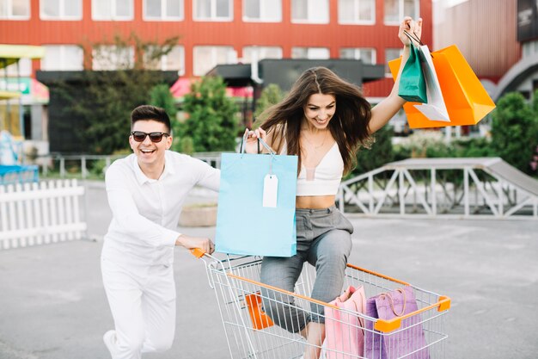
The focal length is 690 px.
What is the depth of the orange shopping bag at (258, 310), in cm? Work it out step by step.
Edge pixels: (254, 293), (263, 329)
Real size ≈ 19.3 cm
Size in pixels = √((263 − 254)² + (329 − 293)²) = 37 px
Distance from the camera = focal length × real size ÷ size in pixels = 690 × 19.3 ÷ 37 = 359.9 cm
